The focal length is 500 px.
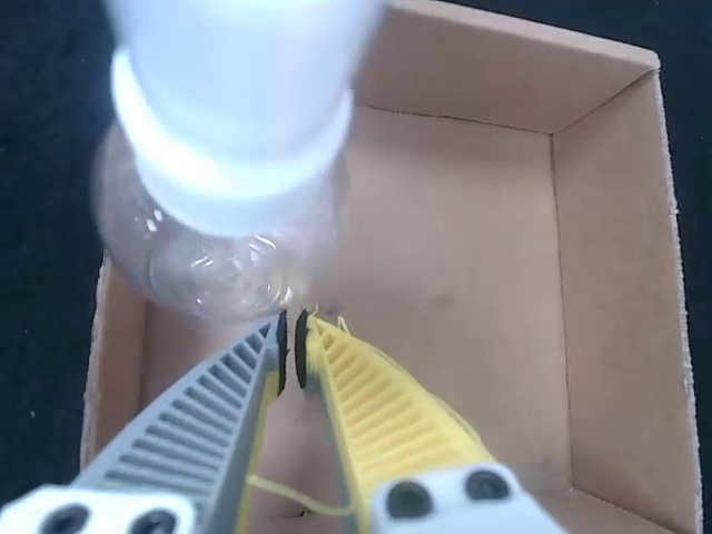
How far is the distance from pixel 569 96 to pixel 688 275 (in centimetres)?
10.7

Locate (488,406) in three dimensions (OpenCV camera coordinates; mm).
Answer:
(54, 54, 186)

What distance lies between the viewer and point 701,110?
0.815ft

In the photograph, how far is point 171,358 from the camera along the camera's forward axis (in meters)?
0.162

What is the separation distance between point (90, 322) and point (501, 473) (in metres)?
0.131

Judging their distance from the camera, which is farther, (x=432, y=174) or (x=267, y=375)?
(x=432, y=174)

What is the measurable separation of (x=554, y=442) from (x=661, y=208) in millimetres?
92

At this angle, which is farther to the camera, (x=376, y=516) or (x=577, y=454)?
(x=577, y=454)

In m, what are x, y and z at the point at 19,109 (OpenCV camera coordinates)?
(-0.105, -0.049, 0.164)

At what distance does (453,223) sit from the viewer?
0.197 metres

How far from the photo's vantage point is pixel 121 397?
0.442 feet

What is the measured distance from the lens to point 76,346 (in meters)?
0.155

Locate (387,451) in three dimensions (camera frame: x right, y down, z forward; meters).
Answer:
(0.008, 0.033, 0.087)

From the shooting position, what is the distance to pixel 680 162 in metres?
0.238

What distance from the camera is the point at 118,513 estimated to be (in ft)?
0.227

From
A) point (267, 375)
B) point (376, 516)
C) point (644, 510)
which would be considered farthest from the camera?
point (644, 510)

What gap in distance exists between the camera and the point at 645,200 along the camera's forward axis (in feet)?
0.546

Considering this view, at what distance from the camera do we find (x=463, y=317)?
0.191 metres

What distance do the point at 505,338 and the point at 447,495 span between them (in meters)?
0.128

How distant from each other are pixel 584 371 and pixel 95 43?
21.0cm

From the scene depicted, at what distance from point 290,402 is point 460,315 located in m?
0.071

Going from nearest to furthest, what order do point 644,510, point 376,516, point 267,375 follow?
point 376,516
point 267,375
point 644,510

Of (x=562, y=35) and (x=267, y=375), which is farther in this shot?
(x=562, y=35)
